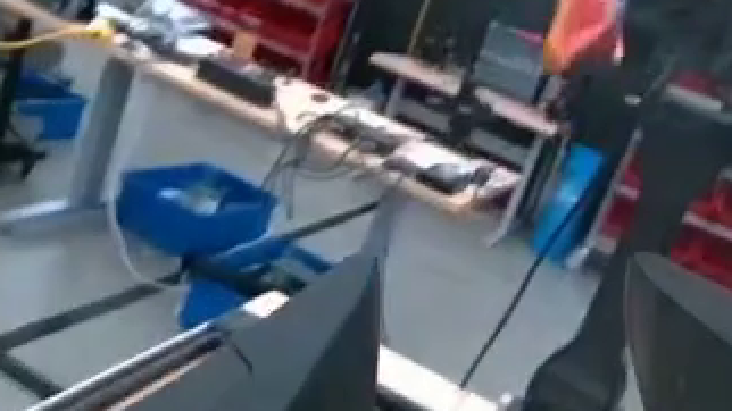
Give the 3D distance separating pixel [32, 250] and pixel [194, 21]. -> 107.6 cm
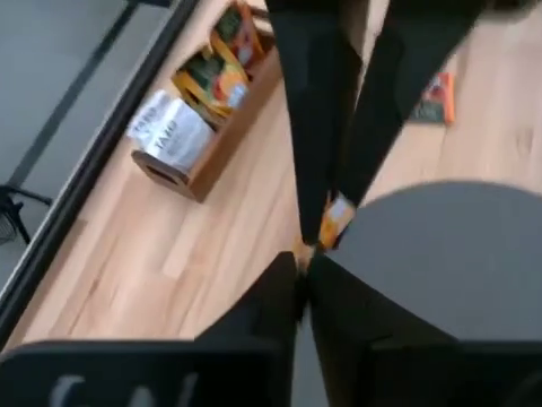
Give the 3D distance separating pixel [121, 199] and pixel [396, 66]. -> 42.5 cm
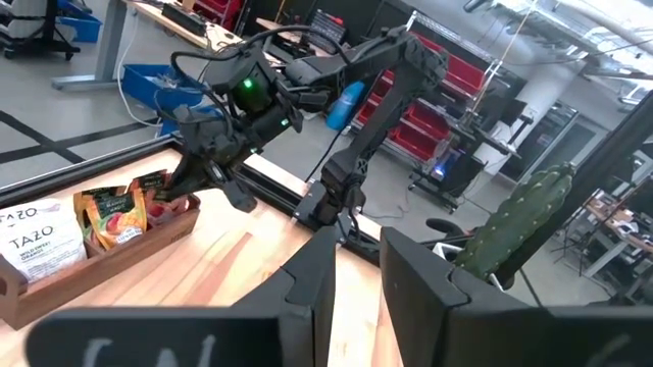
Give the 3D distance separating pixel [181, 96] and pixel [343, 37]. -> 270.2 cm
